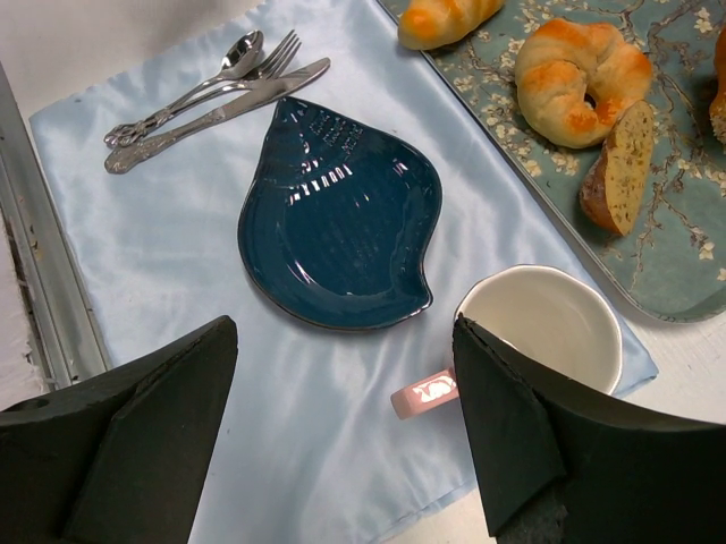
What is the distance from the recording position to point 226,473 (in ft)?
1.021

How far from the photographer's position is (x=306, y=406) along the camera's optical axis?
0.322m

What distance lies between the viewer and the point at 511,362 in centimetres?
10.4

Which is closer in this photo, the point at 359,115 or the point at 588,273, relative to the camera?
the point at 588,273

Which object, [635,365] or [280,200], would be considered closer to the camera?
[635,365]

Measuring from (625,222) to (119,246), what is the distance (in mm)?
402

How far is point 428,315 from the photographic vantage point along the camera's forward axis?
0.336 m

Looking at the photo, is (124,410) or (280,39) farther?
(280,39)

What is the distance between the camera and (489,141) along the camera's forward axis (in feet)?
1.230

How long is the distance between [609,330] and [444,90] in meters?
0.267

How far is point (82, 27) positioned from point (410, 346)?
0.477m

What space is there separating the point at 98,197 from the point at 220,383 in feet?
1.125

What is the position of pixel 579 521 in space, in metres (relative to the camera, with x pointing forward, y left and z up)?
(0.070, -0.035, -0.039)

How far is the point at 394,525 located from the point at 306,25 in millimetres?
442

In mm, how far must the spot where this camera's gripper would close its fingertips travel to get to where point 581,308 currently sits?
143

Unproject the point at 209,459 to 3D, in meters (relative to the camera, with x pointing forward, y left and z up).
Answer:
(0.121, 0.042, -0.050)

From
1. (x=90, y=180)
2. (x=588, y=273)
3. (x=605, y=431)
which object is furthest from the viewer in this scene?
(x=90, y=180)

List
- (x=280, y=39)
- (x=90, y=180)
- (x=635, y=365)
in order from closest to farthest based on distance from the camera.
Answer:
1. (x=635, y=365)
2. (x=90, y=180)
3. (x=280, y=39)

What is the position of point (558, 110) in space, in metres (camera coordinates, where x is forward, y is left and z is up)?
(0.345, -0.153, 0.132)

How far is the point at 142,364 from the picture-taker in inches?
3.88

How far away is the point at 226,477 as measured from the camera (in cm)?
31.0

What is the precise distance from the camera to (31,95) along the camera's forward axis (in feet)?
1.446

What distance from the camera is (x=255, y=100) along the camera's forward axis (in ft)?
1.356

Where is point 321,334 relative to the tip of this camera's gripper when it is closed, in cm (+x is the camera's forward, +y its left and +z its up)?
(18.9, 2.5, -2.6)

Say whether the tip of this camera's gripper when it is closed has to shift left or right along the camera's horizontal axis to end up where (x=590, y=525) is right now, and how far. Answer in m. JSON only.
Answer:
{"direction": "right", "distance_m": 0.042}

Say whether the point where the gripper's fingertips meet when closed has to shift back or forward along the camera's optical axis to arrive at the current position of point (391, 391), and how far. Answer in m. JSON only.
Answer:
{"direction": "forward", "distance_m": 0.172}

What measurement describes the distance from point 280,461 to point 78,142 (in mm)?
346
